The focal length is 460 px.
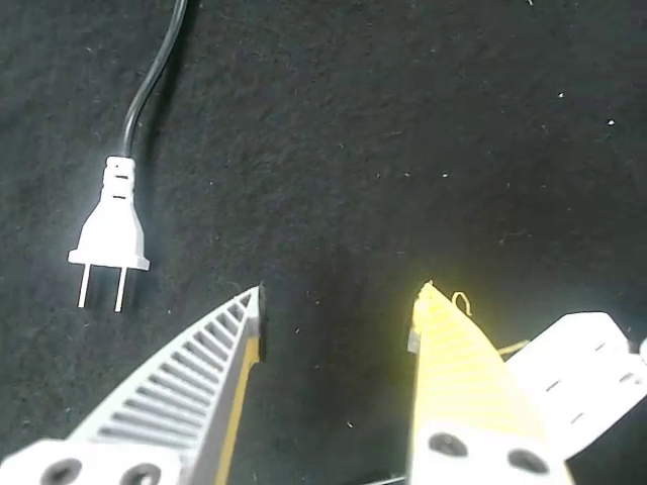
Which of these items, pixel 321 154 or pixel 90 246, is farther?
pixel 321 154

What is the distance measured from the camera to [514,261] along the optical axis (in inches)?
6.76

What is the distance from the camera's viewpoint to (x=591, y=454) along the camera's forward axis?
0.512 ft

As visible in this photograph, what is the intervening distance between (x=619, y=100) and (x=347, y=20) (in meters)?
0.117

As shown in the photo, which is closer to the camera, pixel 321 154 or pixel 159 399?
pixel 159 399

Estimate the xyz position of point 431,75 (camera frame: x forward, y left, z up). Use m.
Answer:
(0.189, -0.049, 0.065)

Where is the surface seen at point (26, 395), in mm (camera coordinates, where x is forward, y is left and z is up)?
(153, 95, -53)

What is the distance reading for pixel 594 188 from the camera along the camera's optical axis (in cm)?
18.0

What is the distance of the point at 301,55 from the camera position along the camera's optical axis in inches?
7.39

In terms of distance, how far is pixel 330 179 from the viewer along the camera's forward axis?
0.176 m

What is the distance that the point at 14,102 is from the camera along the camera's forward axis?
0.579 ft

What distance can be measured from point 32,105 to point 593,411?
222mm

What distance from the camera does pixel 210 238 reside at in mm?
168

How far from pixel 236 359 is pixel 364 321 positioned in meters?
0.075

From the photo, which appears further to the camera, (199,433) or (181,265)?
(181,265)

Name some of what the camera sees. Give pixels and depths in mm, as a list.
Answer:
- loose white two-prong plug (109, 237): 152 mm

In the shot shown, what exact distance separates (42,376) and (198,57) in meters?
0.130

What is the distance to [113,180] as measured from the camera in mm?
157
